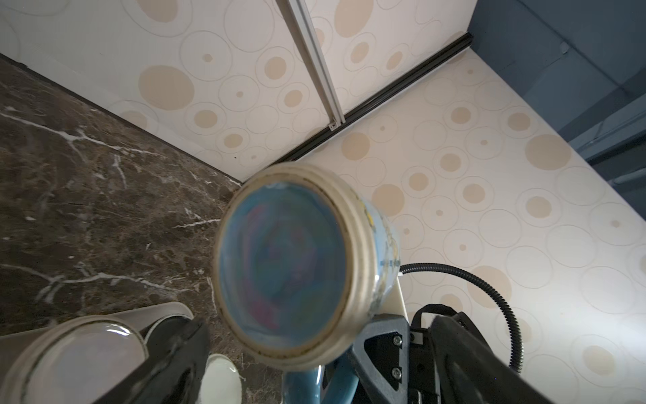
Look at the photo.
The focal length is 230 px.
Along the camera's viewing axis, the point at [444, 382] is 8.4 cm out.
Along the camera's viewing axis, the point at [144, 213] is 40.4 cm out.
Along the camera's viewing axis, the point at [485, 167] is 69.3 cm out.
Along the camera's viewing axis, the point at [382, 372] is 17.5 cm out.
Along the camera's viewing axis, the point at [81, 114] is 38.8 cm out.
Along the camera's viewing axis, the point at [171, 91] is 50.5 cm out.
